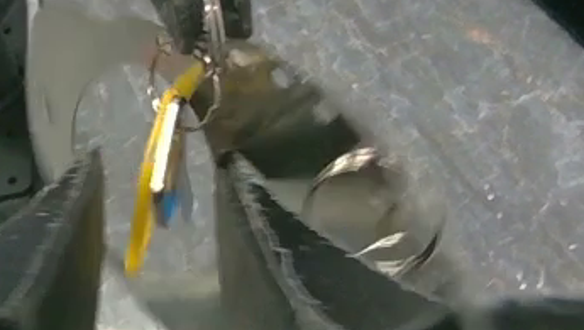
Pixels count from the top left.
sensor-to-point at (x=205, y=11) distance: 0.121 metres
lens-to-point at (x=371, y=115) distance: 0.544 metres
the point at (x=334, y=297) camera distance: 0.080 metres
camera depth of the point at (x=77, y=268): 0.099 metres
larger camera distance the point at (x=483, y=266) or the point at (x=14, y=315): the point at (x=483, y=266)
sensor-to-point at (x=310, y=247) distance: 0.096 metres
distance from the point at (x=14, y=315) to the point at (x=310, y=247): 0.041 metres
